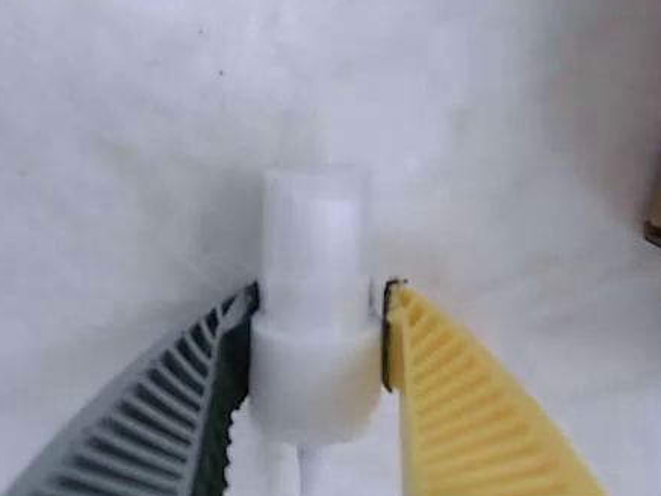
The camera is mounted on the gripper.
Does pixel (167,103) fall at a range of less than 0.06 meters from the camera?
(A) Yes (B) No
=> B
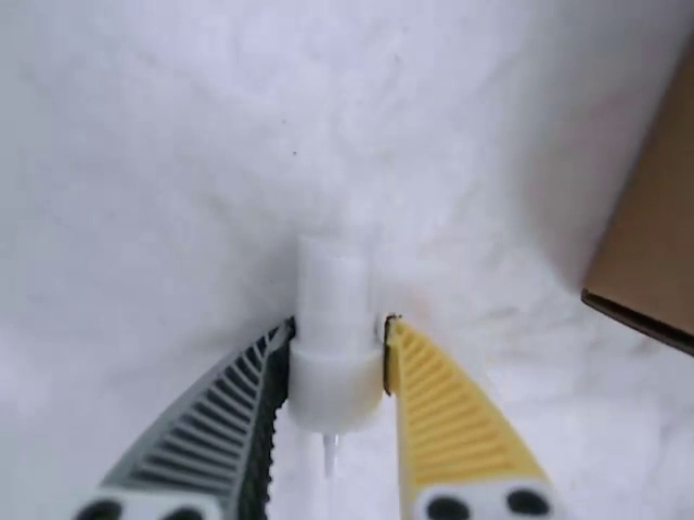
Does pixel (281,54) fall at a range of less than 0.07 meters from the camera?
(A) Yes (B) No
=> B
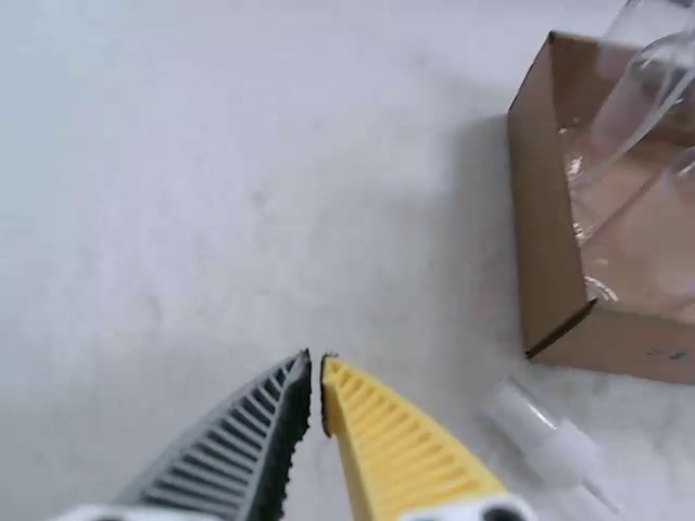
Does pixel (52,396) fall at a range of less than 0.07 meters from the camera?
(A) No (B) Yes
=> A
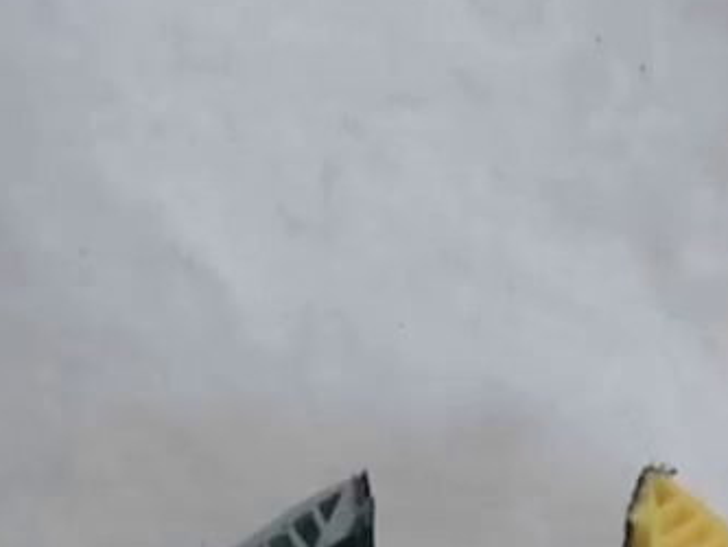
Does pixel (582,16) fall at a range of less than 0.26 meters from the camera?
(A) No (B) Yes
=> B
